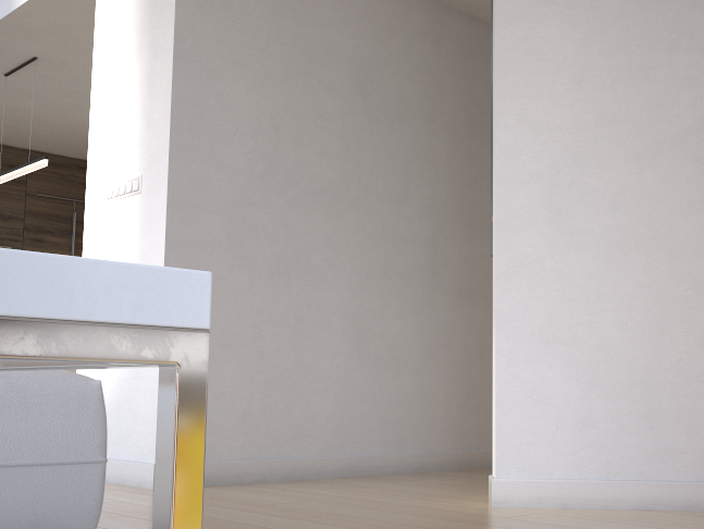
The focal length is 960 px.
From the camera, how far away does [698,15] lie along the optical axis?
3.49m

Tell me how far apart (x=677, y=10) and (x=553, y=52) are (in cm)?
48

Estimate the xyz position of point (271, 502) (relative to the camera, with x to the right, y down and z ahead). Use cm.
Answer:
(-28, 84, 342)

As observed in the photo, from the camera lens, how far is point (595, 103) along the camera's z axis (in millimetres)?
3478

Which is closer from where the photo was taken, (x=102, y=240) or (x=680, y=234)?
(x=680, y=234)

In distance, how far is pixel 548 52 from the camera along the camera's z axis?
11.5 feet

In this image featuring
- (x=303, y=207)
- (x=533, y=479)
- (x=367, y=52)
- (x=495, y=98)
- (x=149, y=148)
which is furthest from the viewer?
(x=367, y=52)

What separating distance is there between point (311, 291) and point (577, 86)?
161 centimetres

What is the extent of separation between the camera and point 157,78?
419 cm

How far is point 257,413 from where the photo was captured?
422 centimetres

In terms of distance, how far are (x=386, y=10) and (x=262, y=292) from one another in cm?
168

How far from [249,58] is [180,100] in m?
0.44

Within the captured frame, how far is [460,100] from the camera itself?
5278mm

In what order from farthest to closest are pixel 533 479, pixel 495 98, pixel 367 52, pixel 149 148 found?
1. pixel 367 52
2. pixel 149 148
3. pixel 495 98
4. pixel 533 479

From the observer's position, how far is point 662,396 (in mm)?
3318

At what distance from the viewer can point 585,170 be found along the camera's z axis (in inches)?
136

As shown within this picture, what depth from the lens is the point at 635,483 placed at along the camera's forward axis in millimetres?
3272

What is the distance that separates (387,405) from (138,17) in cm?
214

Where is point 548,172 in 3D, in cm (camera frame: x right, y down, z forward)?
(71, -33, 346)

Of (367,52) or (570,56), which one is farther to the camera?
(367,52)

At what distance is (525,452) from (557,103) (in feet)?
4.13

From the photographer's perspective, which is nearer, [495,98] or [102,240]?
[495,98]

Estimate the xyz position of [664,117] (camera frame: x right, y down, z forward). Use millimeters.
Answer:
(1132, -535, 3452)
